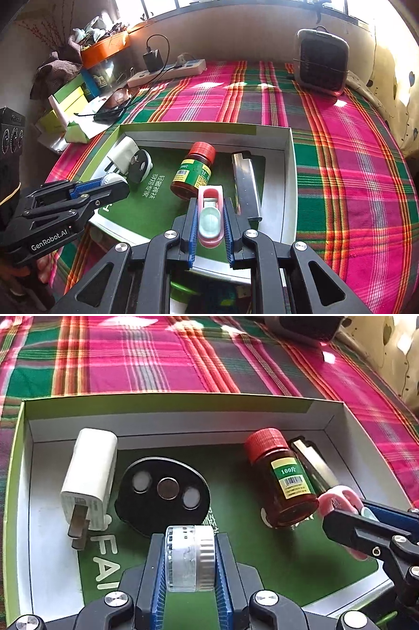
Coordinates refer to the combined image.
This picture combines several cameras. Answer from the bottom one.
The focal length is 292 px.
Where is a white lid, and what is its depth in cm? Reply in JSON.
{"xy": [207, 559], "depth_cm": 10.3}
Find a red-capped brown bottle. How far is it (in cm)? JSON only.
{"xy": [284, 484], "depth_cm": 15.4}
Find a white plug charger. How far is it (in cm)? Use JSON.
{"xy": [89, 477], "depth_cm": 12.3}
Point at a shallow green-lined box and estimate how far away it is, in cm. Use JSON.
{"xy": [173, 411], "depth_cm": 18.1}
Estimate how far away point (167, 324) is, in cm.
31.8
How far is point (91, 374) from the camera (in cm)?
22.3
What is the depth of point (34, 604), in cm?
11.0
